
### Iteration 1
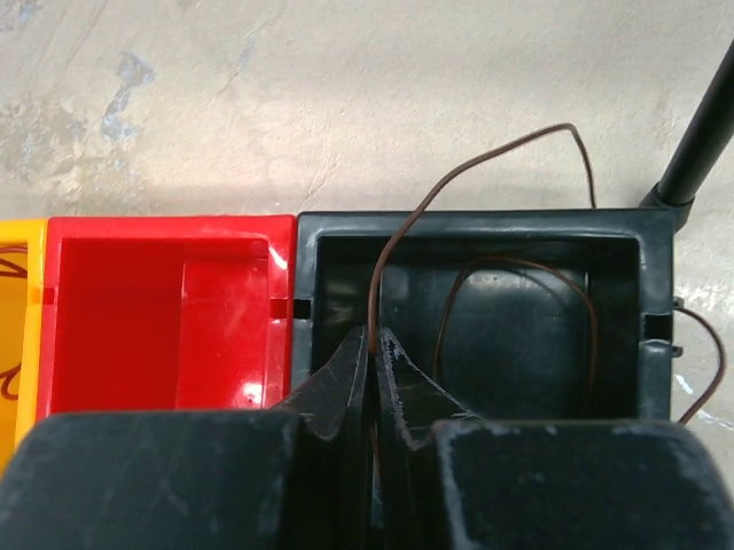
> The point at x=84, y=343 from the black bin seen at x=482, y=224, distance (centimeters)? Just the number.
19.1
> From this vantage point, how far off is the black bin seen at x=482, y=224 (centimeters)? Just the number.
14.6

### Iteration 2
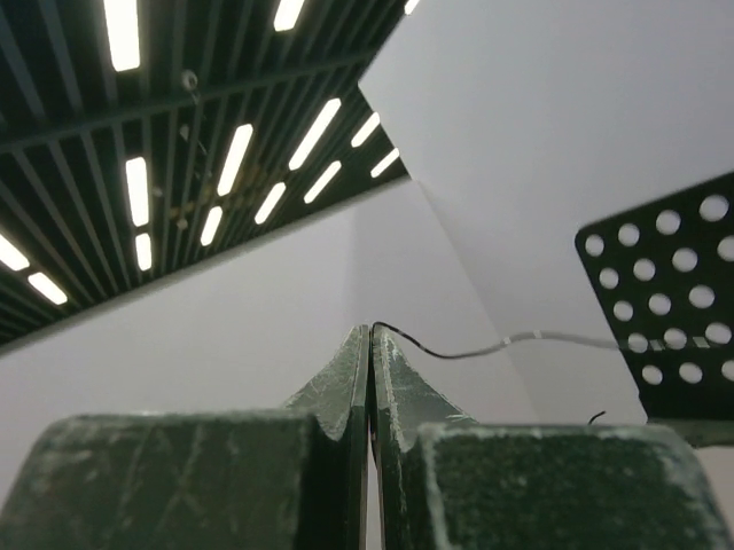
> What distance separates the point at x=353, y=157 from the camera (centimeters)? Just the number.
420.9
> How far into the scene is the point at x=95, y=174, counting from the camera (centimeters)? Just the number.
251.7
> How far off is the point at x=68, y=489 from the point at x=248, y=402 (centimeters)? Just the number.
87.5
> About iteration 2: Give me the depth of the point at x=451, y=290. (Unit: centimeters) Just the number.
110.4
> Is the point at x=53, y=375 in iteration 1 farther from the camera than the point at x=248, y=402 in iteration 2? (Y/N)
N
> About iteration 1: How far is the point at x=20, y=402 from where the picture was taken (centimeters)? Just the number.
19.8
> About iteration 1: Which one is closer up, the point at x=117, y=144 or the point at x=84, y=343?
point at x=84, y=343
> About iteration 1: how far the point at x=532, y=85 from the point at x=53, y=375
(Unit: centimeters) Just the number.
25.8
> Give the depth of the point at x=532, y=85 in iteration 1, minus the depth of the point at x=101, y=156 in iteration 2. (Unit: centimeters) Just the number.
-219.9
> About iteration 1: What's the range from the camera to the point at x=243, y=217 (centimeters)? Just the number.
17.1
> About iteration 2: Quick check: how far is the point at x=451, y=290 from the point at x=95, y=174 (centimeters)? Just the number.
234.5
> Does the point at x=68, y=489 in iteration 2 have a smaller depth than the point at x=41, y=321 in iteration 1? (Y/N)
Y
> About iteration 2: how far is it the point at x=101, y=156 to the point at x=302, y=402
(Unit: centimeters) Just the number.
284.7
